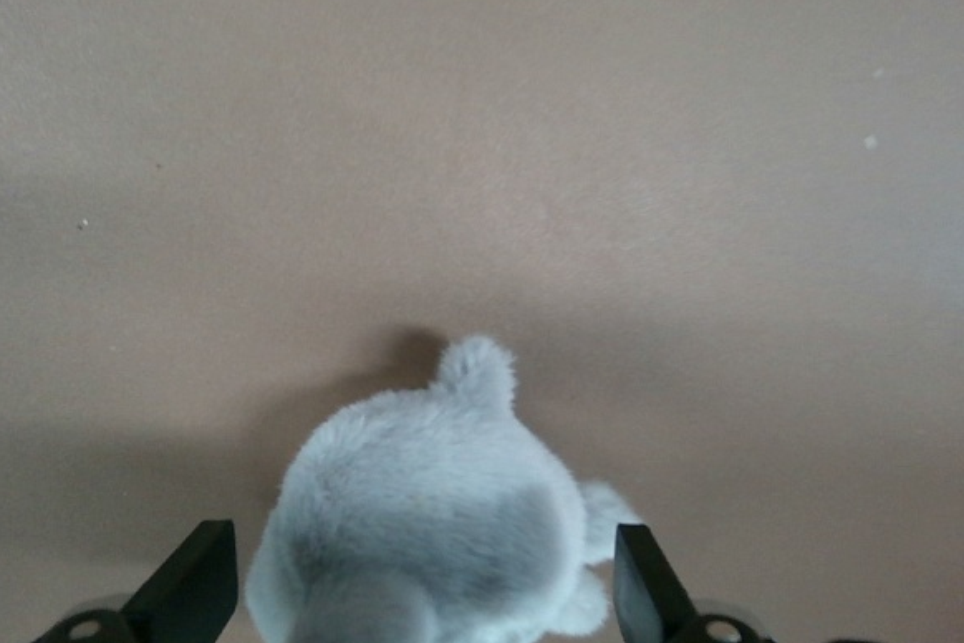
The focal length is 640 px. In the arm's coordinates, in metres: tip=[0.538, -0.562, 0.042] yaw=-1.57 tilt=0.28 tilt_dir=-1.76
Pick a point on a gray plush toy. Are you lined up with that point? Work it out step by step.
Gray plush toy: pixel (421, 552)
Where the gripper would land: (425, 559)
Gap right in the picture ≈ -0.005 m
Gap up in the picture ≈ 0.013 m
Picture right, in the arm's axes = (cos(yaw), sin(yaw)) = (cos(-1.57), sin(-1.57)) = (0.001, -1.000)
Picture up, in the arm's axes = (-sin(yaw), cos(yaw)) = (1.000, 0.001)
Move = gap right · picture right + gap up · picture up = -0.005 · (0.001, -1.000) + 0.013 · (1.000, 0.001) = (0.013, 0.005) m
Goal = tip + move = (0.538, -0.562) + (0.013, 0.005) = (0.551, -0.557) m
Length of the move = √(0.013² + 0.005²) = 0.014 m
Lined up (within 0.02 m)? 0.014 < 0.02, so yes
